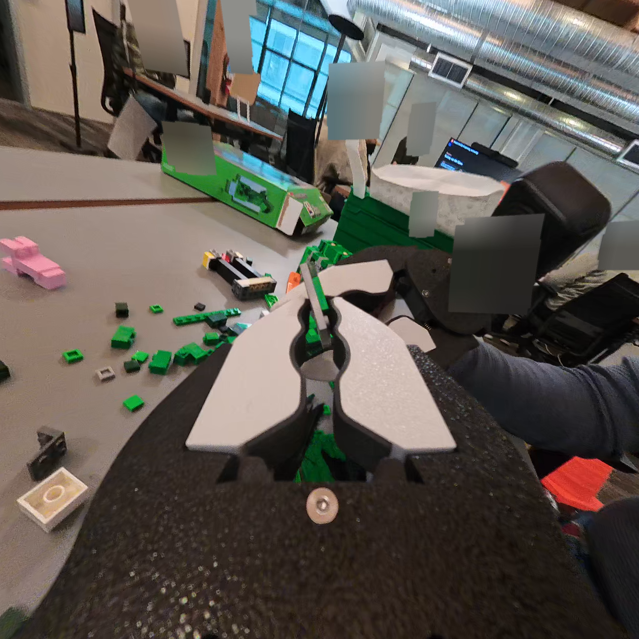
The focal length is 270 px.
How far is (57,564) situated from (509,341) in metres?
3.329

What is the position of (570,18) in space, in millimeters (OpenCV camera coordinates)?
(2818, -3383, 3013)

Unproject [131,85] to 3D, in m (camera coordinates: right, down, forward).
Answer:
(-1.517, -1.890, 2.161)

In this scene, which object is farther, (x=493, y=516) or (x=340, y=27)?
(x=340, y=27)

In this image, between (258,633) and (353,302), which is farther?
(353,302)

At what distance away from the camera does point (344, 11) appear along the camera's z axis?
13.835 ft

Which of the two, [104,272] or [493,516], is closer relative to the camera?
[493,516]

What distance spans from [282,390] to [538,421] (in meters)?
0.316

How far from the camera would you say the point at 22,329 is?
0.583ft

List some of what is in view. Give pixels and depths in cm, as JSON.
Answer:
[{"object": "grey plate", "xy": [317, 313], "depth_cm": 12.0}]

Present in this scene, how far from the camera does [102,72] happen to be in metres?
3.032

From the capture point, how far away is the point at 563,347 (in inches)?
94.02

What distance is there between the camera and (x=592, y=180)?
468.0 centimetres

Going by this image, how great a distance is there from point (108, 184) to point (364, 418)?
20.24 inches

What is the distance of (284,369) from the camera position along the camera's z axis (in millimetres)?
84

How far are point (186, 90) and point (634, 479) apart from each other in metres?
6.457

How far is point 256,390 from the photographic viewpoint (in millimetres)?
78

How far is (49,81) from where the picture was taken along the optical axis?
2.727 m
